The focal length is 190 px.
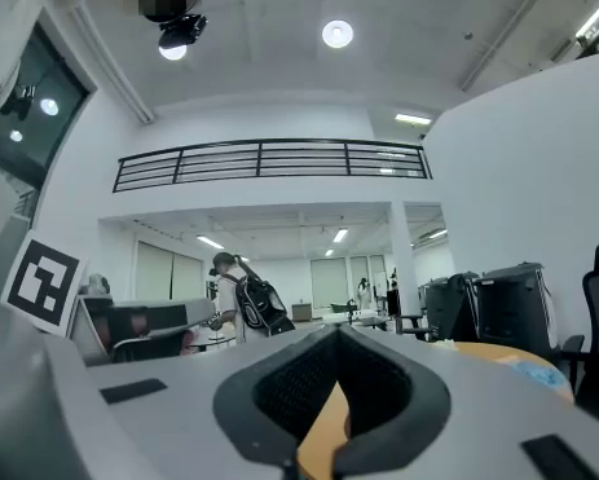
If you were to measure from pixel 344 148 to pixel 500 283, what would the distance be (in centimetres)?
304.2

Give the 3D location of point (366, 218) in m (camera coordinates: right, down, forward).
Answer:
(1.463, -0.482, 4.064)

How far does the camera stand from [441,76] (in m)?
3.35

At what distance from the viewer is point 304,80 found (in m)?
3.33

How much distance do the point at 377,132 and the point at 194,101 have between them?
4594 mm

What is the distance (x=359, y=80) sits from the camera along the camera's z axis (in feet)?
11.11

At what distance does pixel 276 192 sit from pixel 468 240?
286.8 cm

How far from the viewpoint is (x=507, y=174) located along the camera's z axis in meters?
1.33

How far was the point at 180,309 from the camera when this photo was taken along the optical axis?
0.17m

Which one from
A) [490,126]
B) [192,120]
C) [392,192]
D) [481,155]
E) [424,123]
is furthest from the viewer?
[424,123]

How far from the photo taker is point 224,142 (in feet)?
10.40

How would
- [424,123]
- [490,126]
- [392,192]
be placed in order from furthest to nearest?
[424,123]
[392,192]
[490,126]

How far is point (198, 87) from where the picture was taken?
3.26 m

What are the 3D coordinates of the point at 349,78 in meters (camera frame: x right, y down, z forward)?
(0.951, -3.566, 3.390)

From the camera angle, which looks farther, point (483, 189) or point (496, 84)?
point (496, 84)

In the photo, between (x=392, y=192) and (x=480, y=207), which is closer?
(x=480, y=207)

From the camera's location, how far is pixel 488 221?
1.71m

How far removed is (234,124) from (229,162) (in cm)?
93.4

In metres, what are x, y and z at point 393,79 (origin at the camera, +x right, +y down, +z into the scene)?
(2.101, -3.912, 3.460)

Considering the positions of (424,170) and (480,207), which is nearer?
(480,207)

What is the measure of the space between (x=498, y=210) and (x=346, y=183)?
2134mm

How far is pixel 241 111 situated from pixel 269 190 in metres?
2.12

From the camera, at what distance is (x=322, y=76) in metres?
3.36
